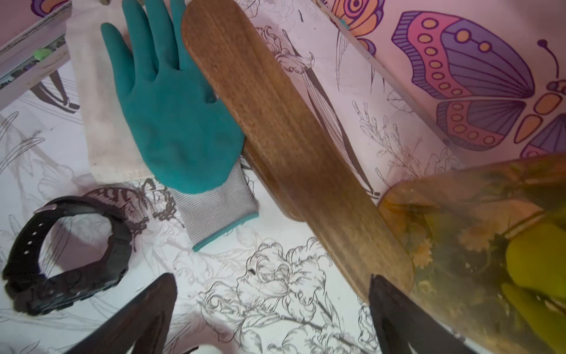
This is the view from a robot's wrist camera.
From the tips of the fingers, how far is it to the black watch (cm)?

15.7

